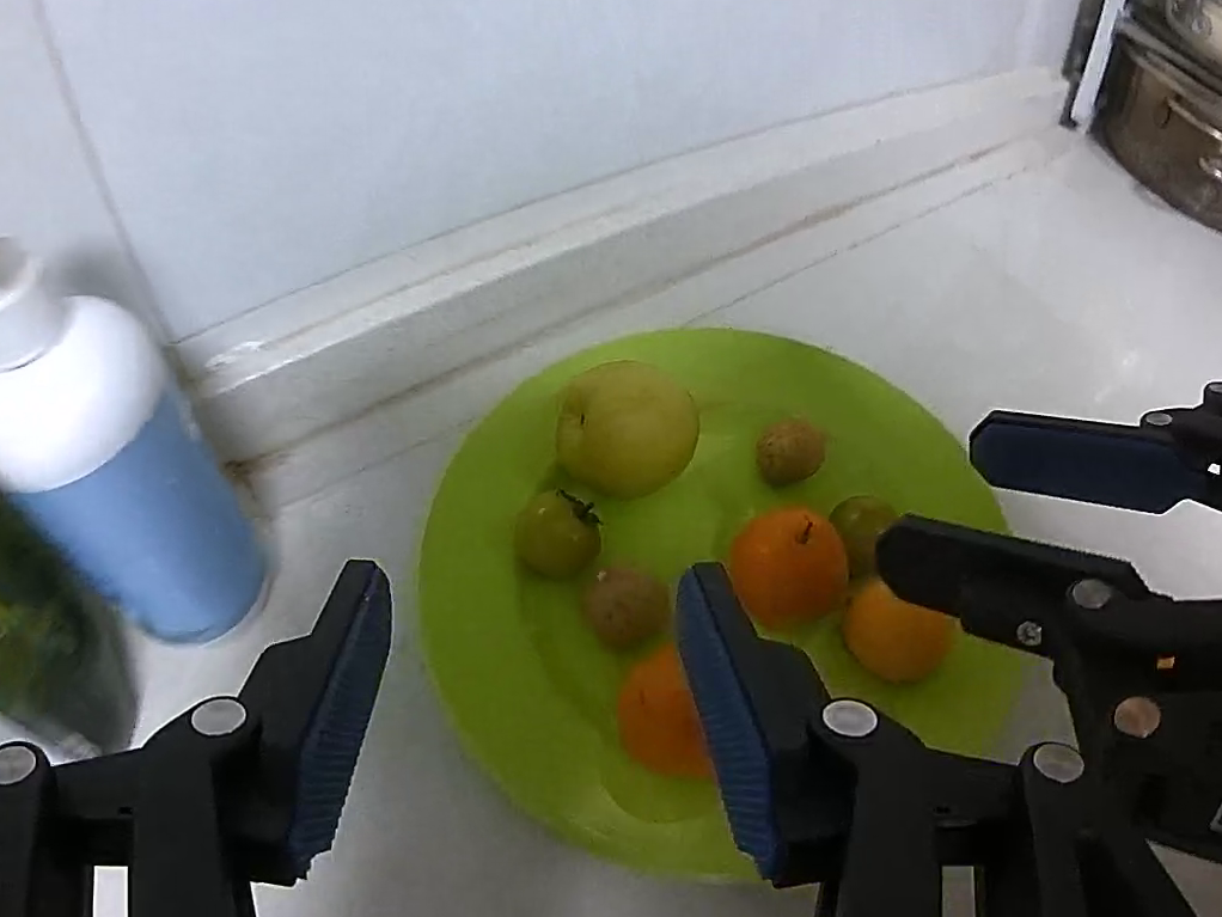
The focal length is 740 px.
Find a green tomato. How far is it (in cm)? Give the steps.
Pixel: (556, 533)
Endpoints: (558, 489), (558, 580)
Span in the image = 580 - 489 = 91 px
Physical span ≈ 3.1 cm
Depth = focal length × physical span / span in the image = 740 × 3.1 / 91 = 25.2 cm
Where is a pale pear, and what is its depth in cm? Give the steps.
Pixel: (625, 427)
Endpoints: (557, 418), (696, 443)
Span in the image = √((696 - 557)² + (443 - 418)²) = 141 px
Physical span ≈ 5.0 cm
Depth = focal length × physical span / span in the image = 740 × 5.0 / 141 = 26.2 cm
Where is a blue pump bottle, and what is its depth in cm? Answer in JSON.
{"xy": [98, 442], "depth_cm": 15.9}
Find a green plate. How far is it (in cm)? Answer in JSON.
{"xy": [493, 536], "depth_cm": 25.4}
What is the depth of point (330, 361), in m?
0.289
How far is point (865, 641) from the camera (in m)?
0.210
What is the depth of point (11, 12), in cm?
15.2
